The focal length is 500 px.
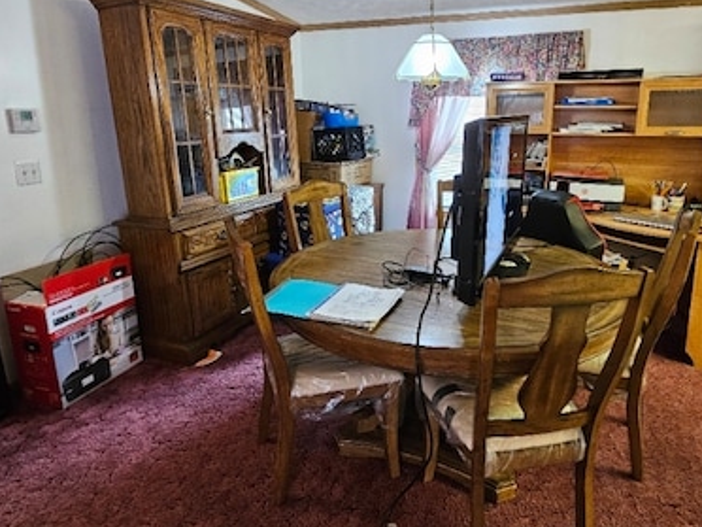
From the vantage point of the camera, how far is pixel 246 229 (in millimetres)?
3145

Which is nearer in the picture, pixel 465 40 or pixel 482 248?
pixel 482 248

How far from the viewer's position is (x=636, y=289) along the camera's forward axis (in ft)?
3.82

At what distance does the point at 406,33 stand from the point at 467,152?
2906 mm

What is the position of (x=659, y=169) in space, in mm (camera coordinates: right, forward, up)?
(2116, 3249, 648)

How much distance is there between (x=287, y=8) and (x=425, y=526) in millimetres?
3662

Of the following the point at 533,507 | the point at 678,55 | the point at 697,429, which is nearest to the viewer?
the point at 533,507

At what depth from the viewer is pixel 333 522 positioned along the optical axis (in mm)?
1741

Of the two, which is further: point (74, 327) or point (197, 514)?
point (74, 327)

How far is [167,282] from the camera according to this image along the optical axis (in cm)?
275

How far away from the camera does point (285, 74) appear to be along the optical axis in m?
3.36

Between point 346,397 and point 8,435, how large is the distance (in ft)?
5.10

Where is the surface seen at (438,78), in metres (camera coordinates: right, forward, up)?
(0.45, 2.45, 0.93)

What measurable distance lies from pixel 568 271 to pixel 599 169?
2.73 metres

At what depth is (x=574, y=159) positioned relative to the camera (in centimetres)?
348

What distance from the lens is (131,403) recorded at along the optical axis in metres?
2.50

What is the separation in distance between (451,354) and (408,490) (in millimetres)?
734

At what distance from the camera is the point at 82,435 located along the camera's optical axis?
2.28m

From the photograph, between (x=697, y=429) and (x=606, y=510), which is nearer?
(x=606, y=510)

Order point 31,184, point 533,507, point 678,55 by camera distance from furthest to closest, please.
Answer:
1. point 678,55
2. point 31,184
3. point 533,507

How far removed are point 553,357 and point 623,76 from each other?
2585 millimetres

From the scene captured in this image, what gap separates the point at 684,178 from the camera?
3.19 meters

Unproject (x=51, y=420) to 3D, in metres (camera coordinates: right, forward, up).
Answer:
(-1.31, 2.39, -0.69)
